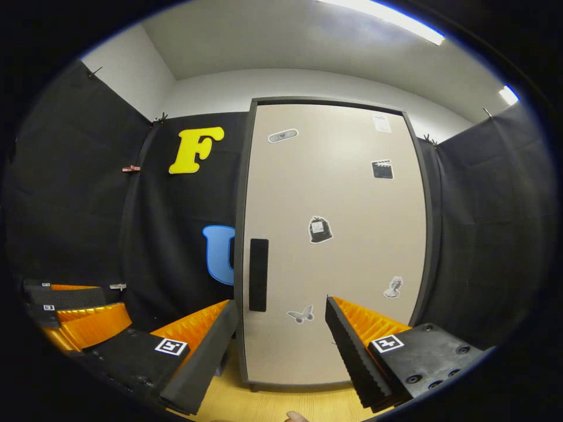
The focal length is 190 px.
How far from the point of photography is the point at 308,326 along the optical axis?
0.293 m

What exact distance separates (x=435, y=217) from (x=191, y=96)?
6.429ft

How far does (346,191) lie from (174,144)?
1024 mm

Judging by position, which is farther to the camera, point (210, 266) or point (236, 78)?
point (236, 78)

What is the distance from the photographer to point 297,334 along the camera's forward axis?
291 mm

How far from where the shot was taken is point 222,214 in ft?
2.769

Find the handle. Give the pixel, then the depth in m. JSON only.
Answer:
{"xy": [258, 274], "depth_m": 0.317}

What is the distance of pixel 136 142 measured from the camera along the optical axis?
2.747 feet

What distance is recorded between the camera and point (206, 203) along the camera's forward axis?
2.783 ft

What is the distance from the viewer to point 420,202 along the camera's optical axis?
302 millimetres

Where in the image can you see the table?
(276, 404)

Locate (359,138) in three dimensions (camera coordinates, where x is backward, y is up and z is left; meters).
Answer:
(-0.344, 0.175, -0.165)

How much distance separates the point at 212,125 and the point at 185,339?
3.720 feet

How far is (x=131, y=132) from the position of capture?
2.557ft

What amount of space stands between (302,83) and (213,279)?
5.410ft

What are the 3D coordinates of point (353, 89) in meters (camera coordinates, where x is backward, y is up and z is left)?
(-1.188, 1.175, -0.614)

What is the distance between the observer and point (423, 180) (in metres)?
0.306

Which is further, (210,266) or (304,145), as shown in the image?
(210,266)

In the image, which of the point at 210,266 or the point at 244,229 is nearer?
the point at 244,229
